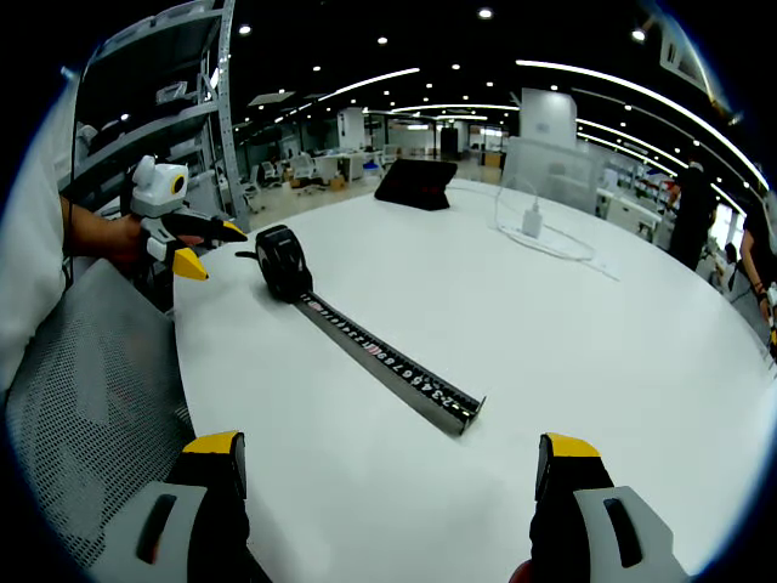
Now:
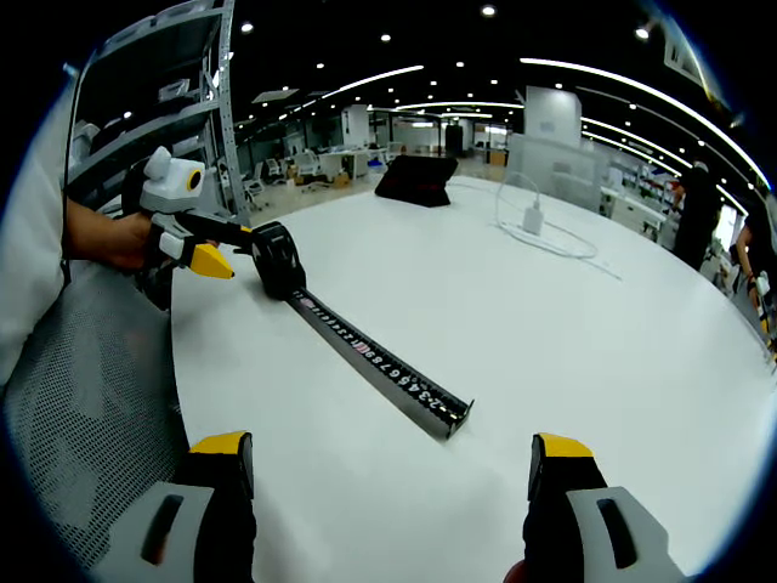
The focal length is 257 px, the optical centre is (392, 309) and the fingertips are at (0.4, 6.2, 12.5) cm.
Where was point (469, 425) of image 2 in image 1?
[480, 422]
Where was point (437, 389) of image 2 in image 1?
[449, 388]
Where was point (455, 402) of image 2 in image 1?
[468, 400]
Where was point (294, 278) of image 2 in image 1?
[301, 281]
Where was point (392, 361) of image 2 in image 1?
[404, 362]
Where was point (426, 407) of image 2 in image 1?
[440, 405]
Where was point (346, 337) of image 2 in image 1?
[357, 339]
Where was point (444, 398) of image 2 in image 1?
[456, 396]
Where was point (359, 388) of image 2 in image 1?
[370, 388]
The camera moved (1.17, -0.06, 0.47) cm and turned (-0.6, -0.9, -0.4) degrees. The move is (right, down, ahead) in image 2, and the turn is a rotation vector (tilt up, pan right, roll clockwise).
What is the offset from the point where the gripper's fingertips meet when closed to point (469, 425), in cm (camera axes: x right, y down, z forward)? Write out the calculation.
Match in image 1: (480, 422)
Lens distortion: too large to triangulate
Depth ≈ 15.5 cm
Right of the camera ≈ 5.1 cm
Down from the camera ≈ 7.8 cm
From the fingertips = (right, down, depth) - fingertips = (5.1, 7.8, 15.5) - (0.4, 6.2, 12.5) = (4.7, 1.6, 3.0) cm
Between the fingers? no
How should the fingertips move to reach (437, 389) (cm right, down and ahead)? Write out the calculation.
Match in image 1: (449, 388)
Lens distortion: small
Corrected for the turn = (449, 388) rotated by (0.6, 0.9, 0.4) degrees = (453, 386)
Shift in x = 453 - 437 = 16 px
Pixels from centre = 453 - 392 = 61 px
Depth = (focal length · move right - pixels from centre · move ahead) / shift = (257 · 1.17 - 61 · 0.47) / 16 = (300.69 - 28.67) / 16 = 272.02 / 16 = 17.0 cm
Right of the camera ≈ 3.1 cm
Down from the camera ≈ 5.5 cm
From the fingertips = (right, down, depth) - fingertips = (3.1, 5.5, 17.0) - (0.4, 6.2, 12.5) = (2.7, -0.7, 4.5) cm
Between the fingers? no
